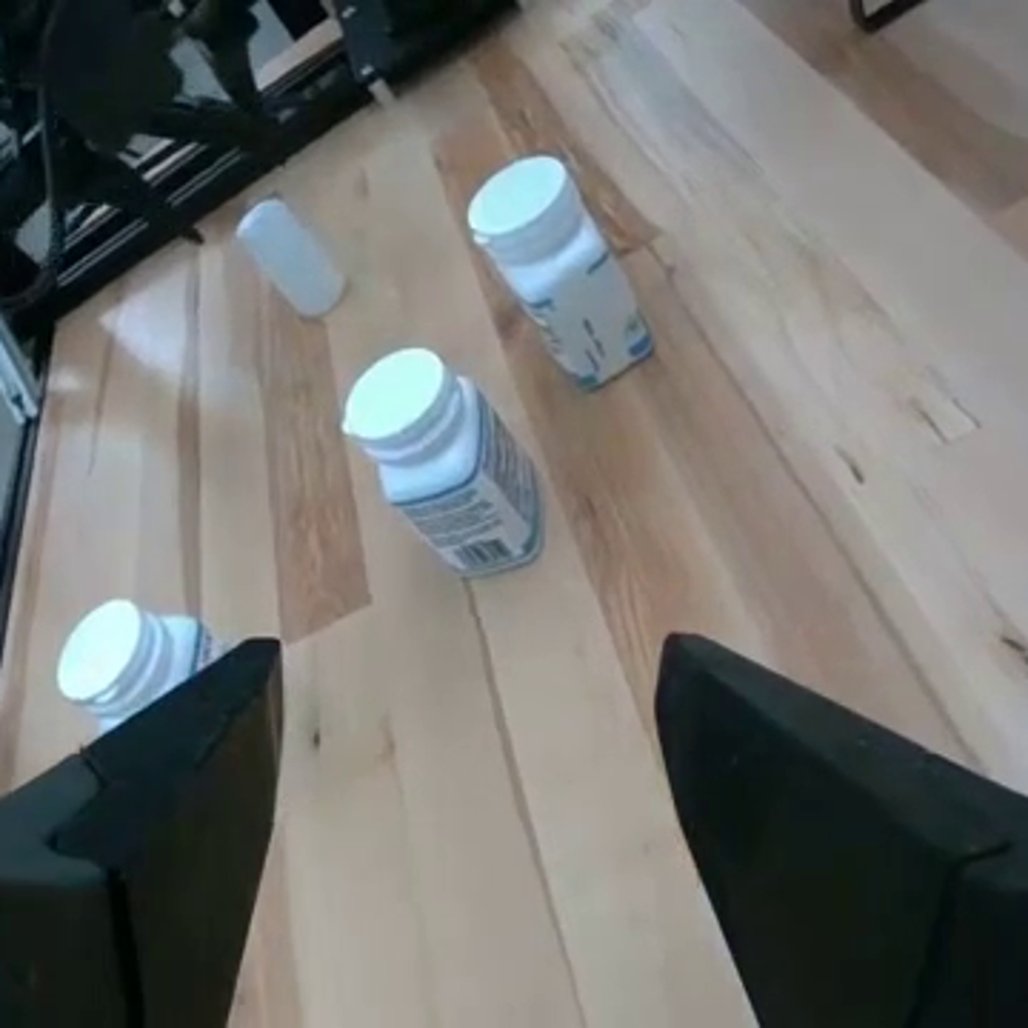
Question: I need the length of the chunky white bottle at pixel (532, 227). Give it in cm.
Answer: 9.3 cm

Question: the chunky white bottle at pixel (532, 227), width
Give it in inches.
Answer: 1.4 in

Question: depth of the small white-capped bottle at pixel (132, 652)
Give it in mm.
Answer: 323 mm

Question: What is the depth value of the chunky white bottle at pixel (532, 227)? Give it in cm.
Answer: 33.2 cm

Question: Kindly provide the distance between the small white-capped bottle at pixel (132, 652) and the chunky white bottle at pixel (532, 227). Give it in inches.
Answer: 8.2 in

